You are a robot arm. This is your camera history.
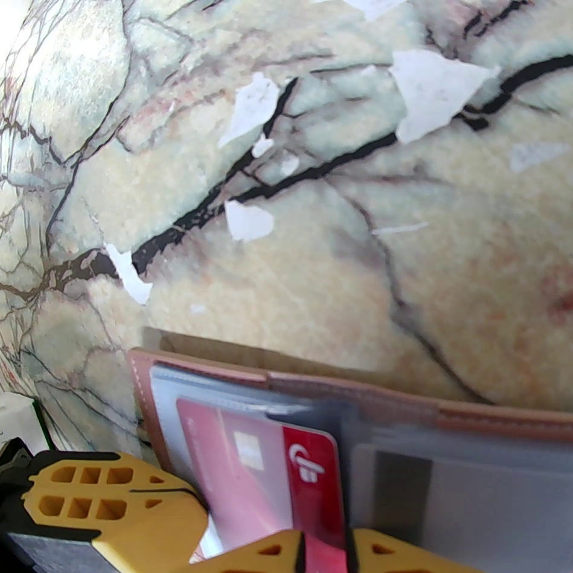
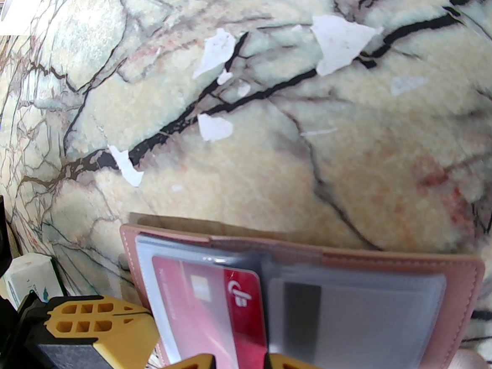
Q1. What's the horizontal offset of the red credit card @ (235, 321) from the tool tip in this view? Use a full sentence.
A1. The TCP must translate sideways to align with the red credit card @ (235, 321), by 0.5 centimetres left.

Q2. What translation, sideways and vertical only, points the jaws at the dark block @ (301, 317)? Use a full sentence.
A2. Before approaching the dark block @ (301, 317), the arm must first move 1.8 centimetres right and 0.7 centimetres up.

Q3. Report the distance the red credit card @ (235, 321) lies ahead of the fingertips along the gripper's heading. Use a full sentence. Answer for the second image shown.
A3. In the gripper's forward direction, the gap from the tips to the red credit card @ (235, 321) measures 1.4 centimetres.

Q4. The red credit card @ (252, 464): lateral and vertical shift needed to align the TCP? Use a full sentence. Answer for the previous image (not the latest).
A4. The planar move that aligns the end effector with the red credit card @ (252, 464) is 2.3 centimetres left and 0.0 centimetres up.

